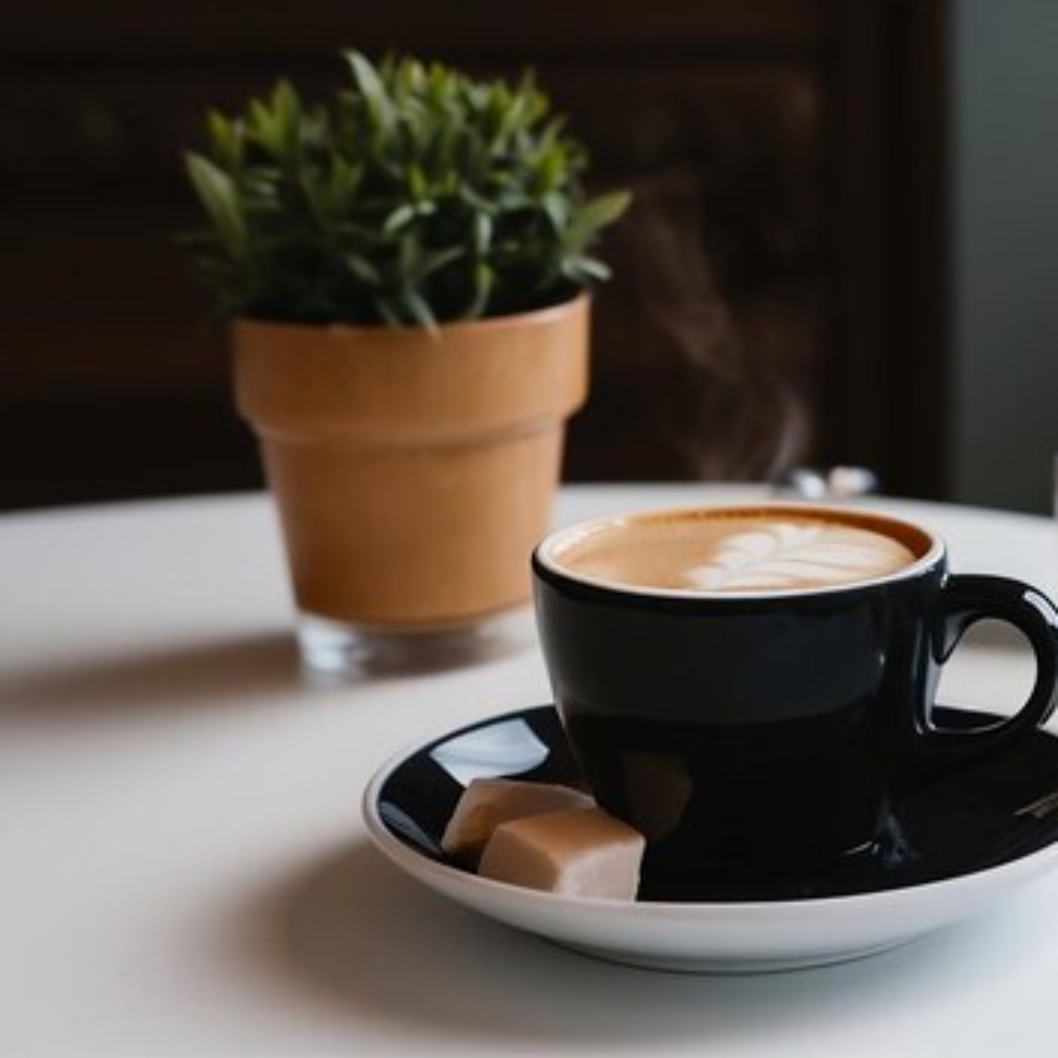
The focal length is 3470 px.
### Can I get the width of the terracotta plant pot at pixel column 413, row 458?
The terracotta plant pot at pixel column 413, row 458 is roughly 9 cm across.

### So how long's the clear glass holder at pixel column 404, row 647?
The maximum extent of the clear glass holder at pixel column 404, row 647 is roughly 6 cm.

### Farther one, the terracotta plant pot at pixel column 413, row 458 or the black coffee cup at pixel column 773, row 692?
Of the terracotta plant pot at pixel column 413, row 458 and the black coffee cup at pixel column 773, row 692, the more distant from the viewpoint is the terracotta plant pot.

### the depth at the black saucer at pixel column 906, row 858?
The depth at the black saucer at pixel column 906, row 858 is 71 cm.

